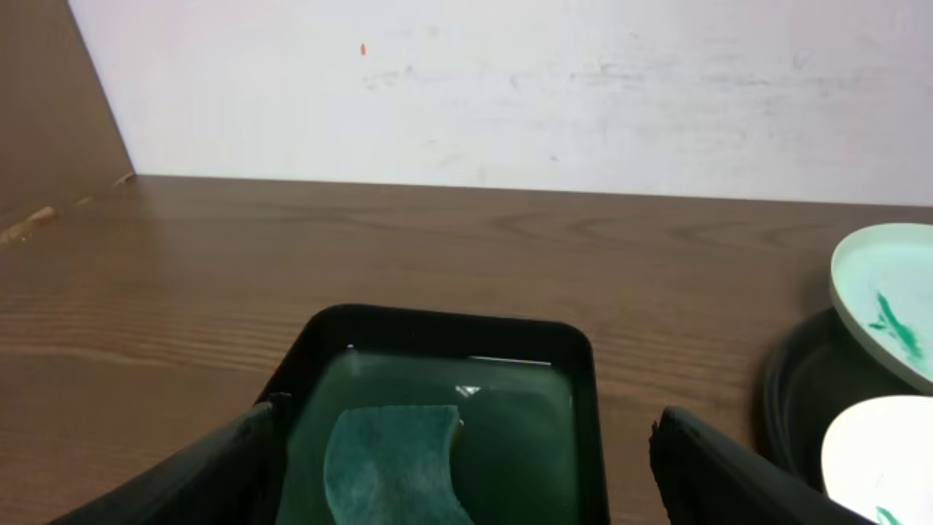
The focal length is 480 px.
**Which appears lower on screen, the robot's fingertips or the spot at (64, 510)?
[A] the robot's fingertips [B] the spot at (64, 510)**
[B]

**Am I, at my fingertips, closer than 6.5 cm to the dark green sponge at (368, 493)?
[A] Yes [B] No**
[B]

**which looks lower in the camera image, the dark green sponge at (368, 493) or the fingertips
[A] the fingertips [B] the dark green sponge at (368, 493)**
[B]

